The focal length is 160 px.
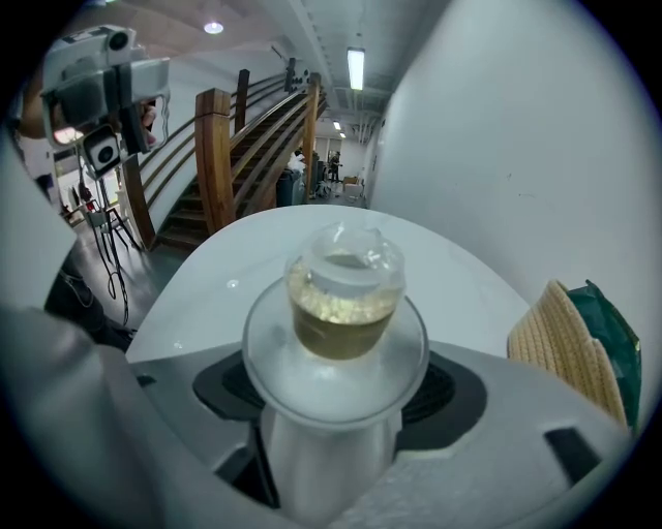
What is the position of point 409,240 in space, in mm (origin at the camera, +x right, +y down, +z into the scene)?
(176, -46, 326)

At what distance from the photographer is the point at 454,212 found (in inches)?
20.27

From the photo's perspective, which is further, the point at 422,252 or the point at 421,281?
the point at 422,252

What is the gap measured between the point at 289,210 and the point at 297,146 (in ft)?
8.758

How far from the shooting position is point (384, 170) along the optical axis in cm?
212.4

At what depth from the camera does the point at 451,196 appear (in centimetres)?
54.4

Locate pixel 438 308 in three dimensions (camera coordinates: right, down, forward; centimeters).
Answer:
(13.9, 6.2, 17.4)

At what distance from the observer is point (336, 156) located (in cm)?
401.3

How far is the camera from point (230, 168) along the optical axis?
2.838ft

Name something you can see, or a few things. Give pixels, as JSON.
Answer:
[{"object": "small container", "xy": [343, 300]}]

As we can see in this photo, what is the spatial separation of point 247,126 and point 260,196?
31.04 inches

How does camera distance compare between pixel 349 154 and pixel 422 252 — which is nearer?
pixel 422 252

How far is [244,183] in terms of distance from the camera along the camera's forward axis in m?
1.169

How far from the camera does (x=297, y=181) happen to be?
7.408 ft

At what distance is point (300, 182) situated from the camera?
92.74 inches

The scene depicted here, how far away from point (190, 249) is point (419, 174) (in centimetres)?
238.8

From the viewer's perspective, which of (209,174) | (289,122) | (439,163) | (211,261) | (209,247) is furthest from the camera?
(289,122)

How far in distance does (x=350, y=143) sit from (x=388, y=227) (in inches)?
189.46
